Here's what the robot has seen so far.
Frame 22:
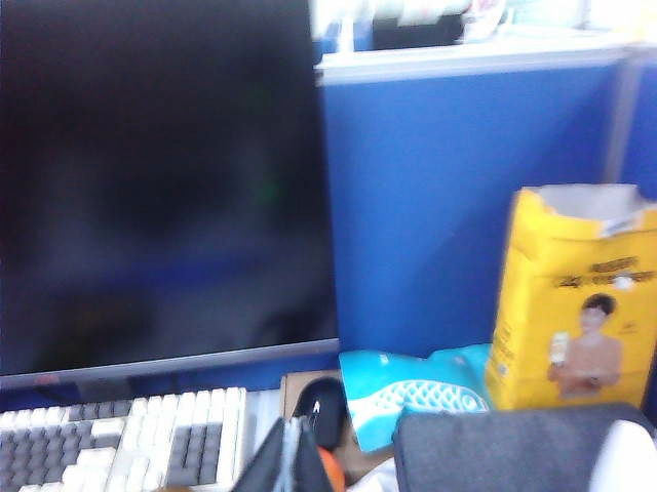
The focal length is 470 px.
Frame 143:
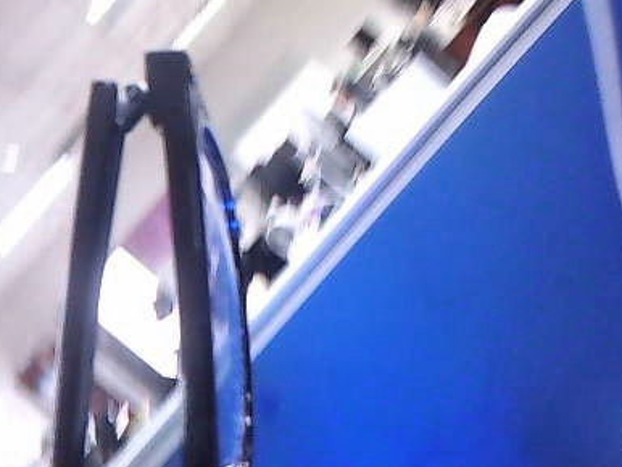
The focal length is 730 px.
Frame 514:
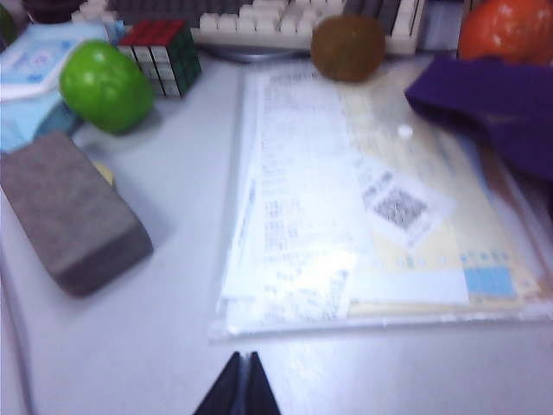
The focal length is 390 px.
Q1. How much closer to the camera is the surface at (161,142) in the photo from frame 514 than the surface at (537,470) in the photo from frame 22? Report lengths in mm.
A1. 84mm

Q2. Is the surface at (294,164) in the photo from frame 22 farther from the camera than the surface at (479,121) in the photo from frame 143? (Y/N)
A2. N

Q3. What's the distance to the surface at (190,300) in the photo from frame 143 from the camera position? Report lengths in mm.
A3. 92mm

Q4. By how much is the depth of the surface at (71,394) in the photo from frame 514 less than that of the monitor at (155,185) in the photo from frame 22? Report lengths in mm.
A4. 183mm

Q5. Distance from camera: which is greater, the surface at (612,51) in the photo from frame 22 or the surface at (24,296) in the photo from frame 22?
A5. the surface at (612,51) in the photo from frame 22

